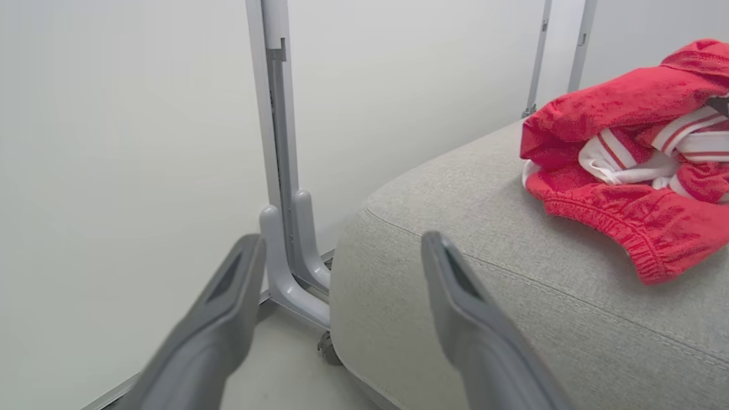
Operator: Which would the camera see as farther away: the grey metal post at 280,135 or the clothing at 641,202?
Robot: grey metal post
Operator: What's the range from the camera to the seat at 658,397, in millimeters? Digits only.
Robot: 281
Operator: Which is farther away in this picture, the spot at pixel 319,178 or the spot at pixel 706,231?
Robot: spot at pixel 319,178
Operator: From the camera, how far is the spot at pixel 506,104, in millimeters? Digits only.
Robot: 1414
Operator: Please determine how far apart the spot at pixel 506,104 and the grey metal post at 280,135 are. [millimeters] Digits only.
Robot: 989
